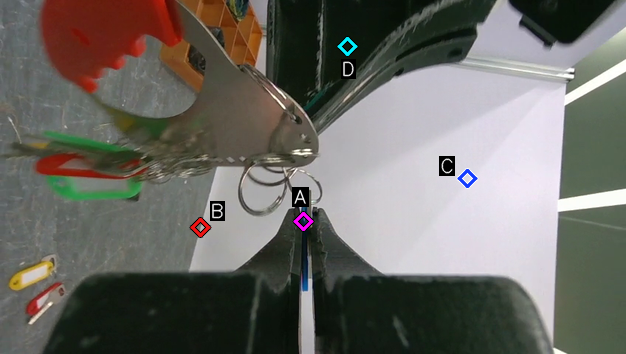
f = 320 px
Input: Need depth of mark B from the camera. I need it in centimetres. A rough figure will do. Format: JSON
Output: {"result_cm": 85}
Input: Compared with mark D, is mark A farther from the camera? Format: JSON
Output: {"result": false}
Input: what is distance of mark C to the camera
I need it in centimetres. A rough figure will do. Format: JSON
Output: {"result_cm": 87}
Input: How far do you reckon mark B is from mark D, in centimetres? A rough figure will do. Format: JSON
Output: {"result_cm": 79}
